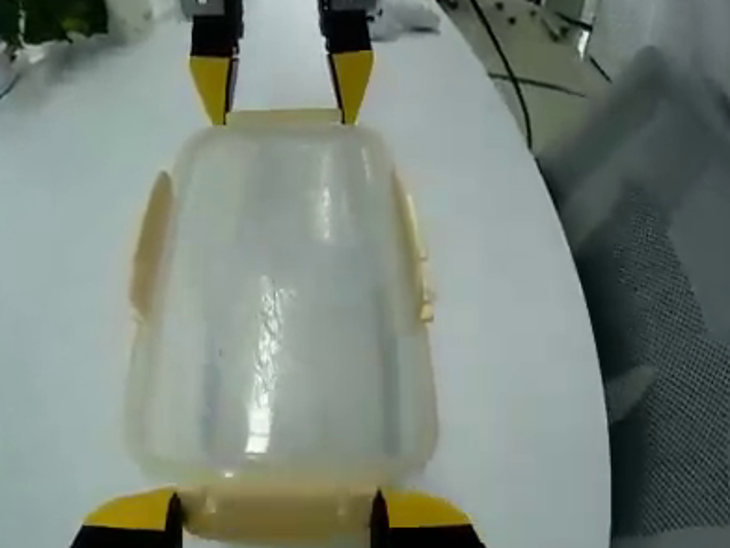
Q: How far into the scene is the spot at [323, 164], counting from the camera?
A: 21.0 centimetres
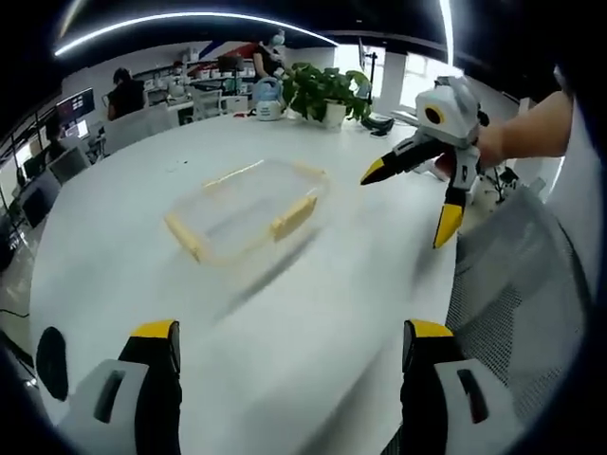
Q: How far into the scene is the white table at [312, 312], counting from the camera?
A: 18.1 centimetres
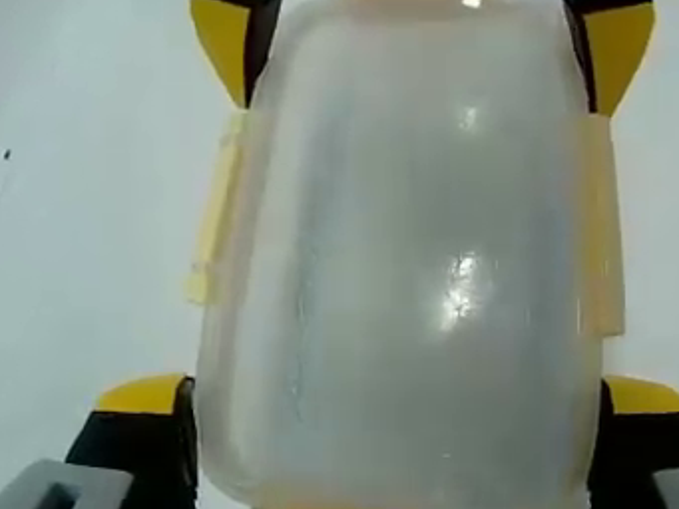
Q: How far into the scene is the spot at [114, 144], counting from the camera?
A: 24.9 centimetres
